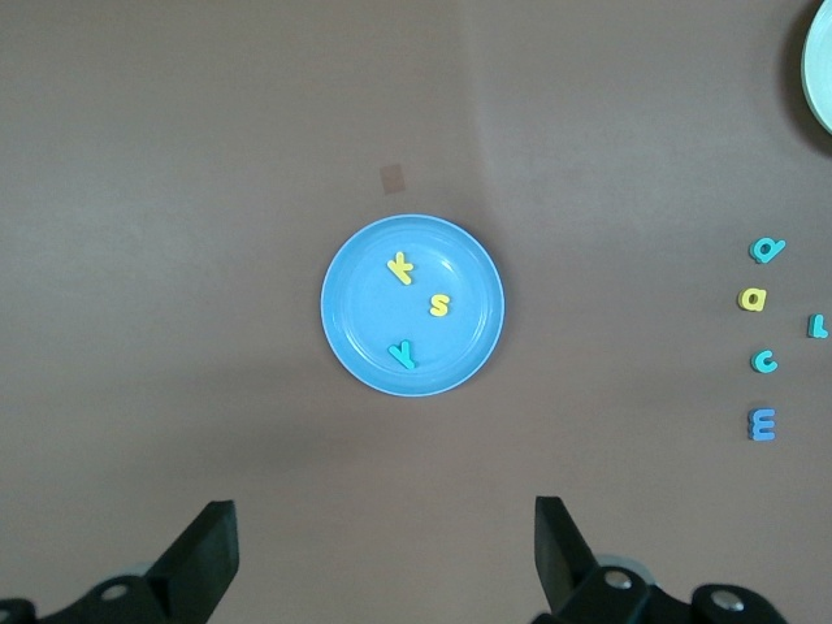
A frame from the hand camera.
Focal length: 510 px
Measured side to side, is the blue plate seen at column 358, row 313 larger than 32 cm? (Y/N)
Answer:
N
